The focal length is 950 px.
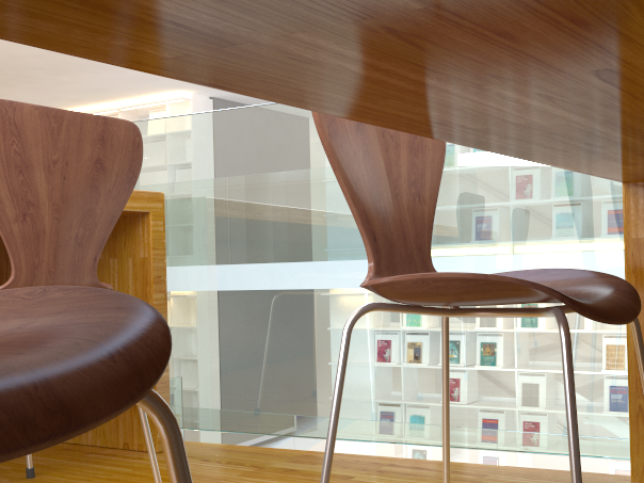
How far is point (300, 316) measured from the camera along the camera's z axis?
2141 millimetres

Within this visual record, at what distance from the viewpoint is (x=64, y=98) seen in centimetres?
1009

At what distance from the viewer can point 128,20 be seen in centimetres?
55

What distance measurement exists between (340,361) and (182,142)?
120cm

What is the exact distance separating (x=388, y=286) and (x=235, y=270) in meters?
1.09

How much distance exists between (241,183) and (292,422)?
0.57 m

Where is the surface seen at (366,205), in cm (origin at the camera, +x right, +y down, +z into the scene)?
(6, -5, 130)

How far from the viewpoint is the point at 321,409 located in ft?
6.93

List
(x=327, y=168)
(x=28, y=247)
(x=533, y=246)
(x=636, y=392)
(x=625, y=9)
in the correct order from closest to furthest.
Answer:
1. (x=625, y=9)
2. (x=28, y=247)
3. (x=636, y=392)
4. (x=533, y=246)
5. (x=327, y=168)

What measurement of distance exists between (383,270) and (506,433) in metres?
0.76

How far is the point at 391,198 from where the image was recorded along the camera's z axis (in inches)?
54.2

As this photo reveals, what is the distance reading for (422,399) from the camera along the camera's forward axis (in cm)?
200

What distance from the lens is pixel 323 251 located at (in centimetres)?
211

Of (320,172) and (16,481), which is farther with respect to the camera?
(320,172)

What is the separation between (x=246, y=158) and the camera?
7.27 ft

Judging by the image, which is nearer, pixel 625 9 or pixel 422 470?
pixel 625 9

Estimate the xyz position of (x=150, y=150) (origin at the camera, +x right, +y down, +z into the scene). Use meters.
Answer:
(-0.42, -0.22, 2.35)

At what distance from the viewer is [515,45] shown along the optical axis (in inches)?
25.3

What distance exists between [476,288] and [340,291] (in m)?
0.99

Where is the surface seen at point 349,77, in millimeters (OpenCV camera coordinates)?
(21, -126, 731)

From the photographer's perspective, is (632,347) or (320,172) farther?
(320,172)

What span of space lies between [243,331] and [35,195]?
0.79 m

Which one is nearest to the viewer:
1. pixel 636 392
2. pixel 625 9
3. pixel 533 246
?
pixel 625 9
